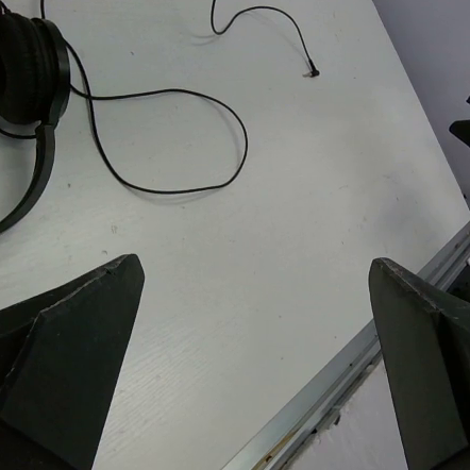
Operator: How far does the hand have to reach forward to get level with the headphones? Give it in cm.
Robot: 15.0
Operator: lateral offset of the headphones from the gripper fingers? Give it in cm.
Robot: left 14.2
